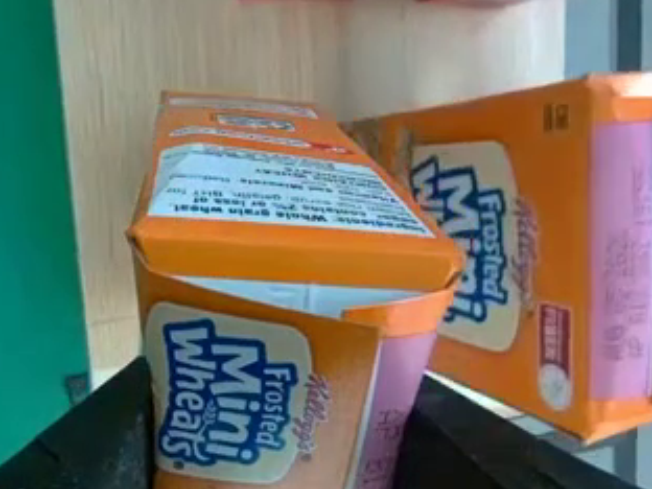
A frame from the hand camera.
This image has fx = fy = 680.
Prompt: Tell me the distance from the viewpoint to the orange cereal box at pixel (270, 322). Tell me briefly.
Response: The orange cereal box at pixel (270, 322) lies at roughly 8 cm from the camera.

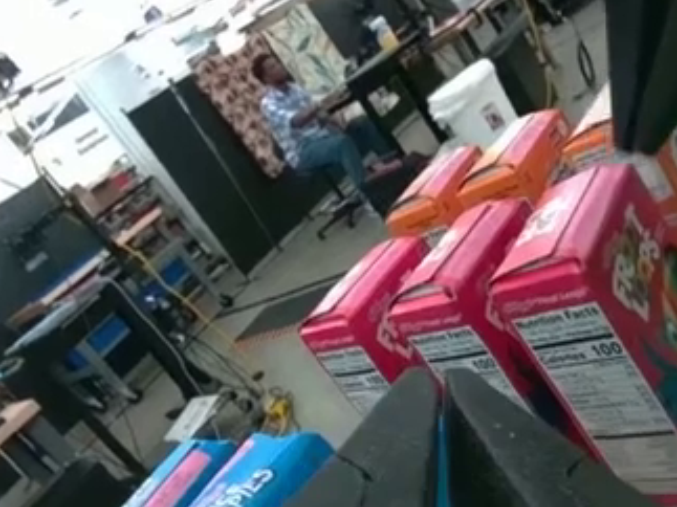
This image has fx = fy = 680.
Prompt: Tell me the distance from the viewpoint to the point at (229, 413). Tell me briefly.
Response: The point at (229, 413) lies at roughly 340 cm from the camera.

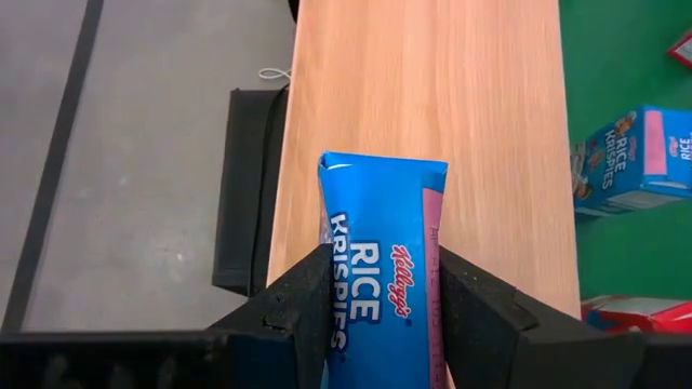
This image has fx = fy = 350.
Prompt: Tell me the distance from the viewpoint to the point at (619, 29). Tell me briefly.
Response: The point at (619, 29) lies at roughly 43 cm from the camera.

